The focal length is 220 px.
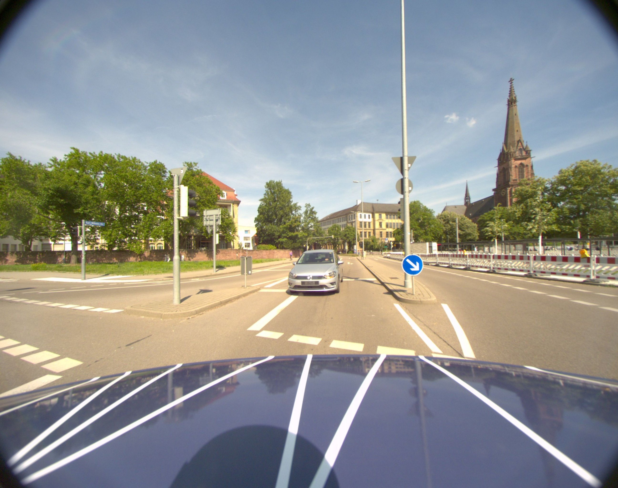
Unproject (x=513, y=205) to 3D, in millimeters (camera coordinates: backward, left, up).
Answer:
(-57701, -53966, 10932)

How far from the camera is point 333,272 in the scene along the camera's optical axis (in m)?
7.75

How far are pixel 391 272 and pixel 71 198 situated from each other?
30045 mm

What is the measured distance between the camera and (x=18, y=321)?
17.9 feet

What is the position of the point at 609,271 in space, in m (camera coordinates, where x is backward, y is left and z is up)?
(-15.56, -21.45, -1.79)

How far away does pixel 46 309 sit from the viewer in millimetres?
6661

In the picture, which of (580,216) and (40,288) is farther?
(580,216)

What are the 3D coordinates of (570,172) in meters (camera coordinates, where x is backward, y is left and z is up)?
(-47.42, -56.89, 16.19)

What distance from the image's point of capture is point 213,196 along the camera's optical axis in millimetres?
41033

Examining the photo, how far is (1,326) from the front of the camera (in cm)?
509

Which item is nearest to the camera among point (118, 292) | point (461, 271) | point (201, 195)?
point (118, 292)

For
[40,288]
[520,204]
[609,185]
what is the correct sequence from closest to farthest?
[40,288] < [609,185] < [520,204]

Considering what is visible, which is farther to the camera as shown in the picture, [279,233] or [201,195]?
[279,233]

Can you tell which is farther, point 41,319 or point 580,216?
point 580,216

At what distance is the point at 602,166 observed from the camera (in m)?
44.7

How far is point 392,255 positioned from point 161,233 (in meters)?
40.1

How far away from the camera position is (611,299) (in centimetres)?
648

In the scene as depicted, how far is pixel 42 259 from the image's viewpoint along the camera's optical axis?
3568 cm

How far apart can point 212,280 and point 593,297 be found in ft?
55.1

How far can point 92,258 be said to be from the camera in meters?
37.1

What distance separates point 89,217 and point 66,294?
62.5 feet

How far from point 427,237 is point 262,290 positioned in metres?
82.7

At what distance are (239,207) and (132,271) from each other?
146 feet
